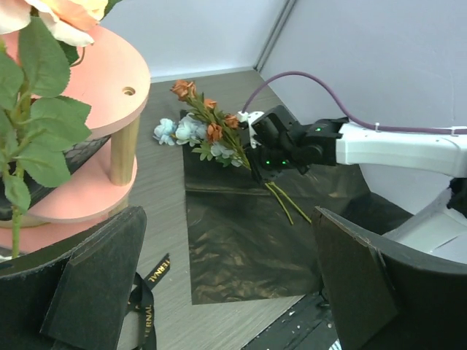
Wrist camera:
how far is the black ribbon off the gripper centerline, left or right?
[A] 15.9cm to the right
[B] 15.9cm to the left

[B]

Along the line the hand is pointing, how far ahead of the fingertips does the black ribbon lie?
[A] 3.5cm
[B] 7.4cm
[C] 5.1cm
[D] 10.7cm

[B]

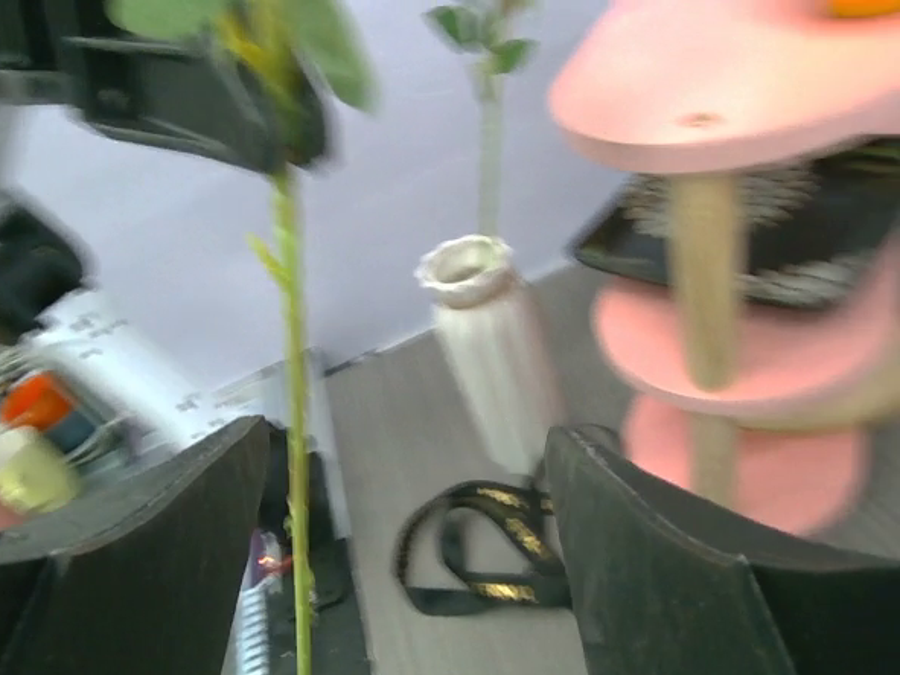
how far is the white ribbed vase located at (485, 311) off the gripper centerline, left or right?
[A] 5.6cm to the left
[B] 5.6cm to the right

[B]

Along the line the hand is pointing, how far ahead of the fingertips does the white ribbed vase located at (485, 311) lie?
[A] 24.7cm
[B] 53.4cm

[A]

